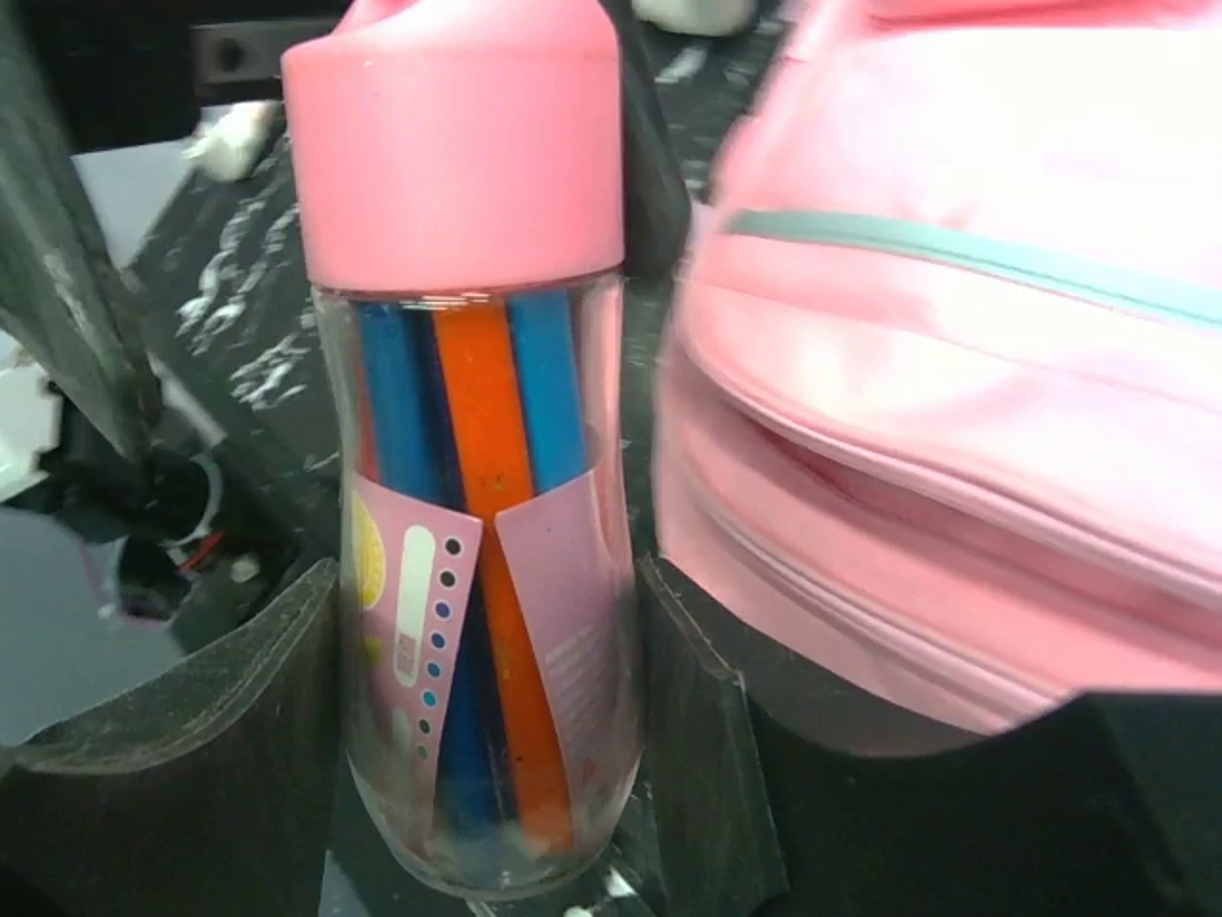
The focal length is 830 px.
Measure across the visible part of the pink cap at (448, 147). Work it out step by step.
True size ≈ 4.0 cm
Edges: (293, 147), (621, 147)
Apparent size = 621 − 293 = 328 px
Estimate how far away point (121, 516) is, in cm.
51.5
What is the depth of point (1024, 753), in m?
0.04
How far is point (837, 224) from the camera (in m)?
0.24
